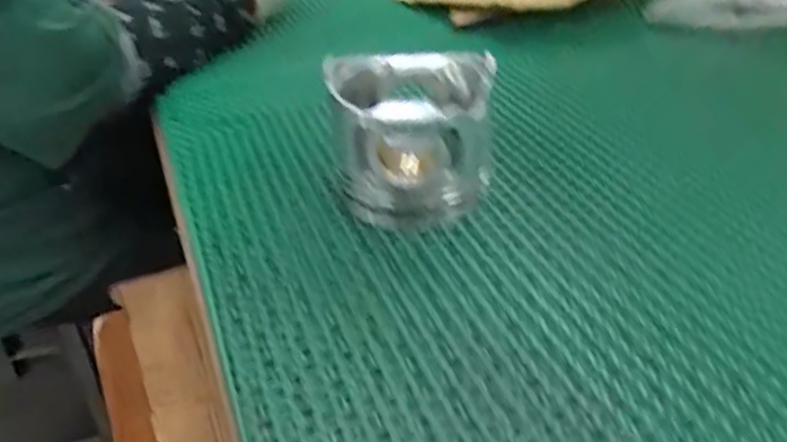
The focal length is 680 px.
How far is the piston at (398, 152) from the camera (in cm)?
49.0
